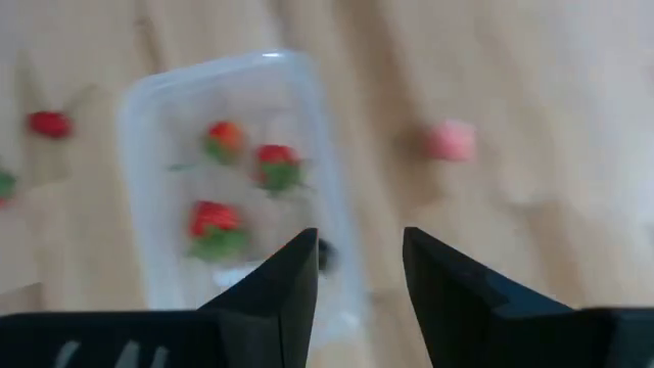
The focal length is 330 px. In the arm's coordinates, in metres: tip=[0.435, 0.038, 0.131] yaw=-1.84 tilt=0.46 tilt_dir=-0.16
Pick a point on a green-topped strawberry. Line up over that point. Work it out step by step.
Green-topped strawberry: at (217, 230)
Where the gripper would land: (357, 229)
Error right in the picture ≈ -0.093 m
Error up in the picture ≈ 0.000 m
Picture right, in the arm's axes = (cos(yaw), sin(yaw)) = (cos(-1.84), sin(-1.84)) = (-0.266, -0.964)
Picture up, in the arm's axes = (-sin(yaw), cos(yaw)) = (0.964, -0.266)
Move = error right × picture right + error up × picture up = -0.093 × (-0.266, -0.964) + 0.000 × (0.964, -0.266) = (0.025, 0.090) m
New position = tip + move = (0.435, 0.038) + (0.025, 0.090) = (0.460, 0.128) m
Distance to move = √(0.025² + 0.090²) = 0.093 m
Lined up before the move (within 0.02 m)? 0.093 ≥ 0.02, so no
